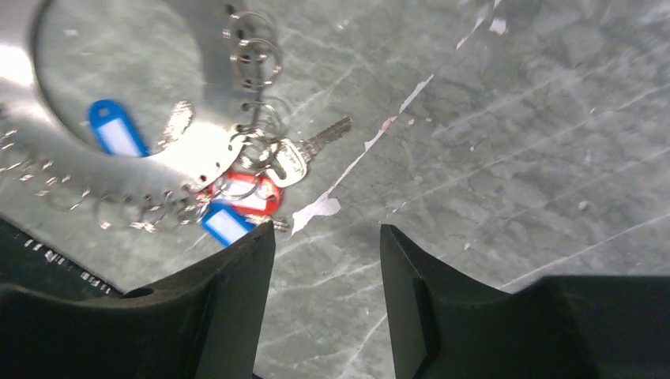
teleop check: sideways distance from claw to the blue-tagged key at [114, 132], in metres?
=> 0.114 m to the left.
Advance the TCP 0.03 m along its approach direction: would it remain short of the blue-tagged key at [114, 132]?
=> Yes.
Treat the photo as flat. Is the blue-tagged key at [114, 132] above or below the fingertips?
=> Above.
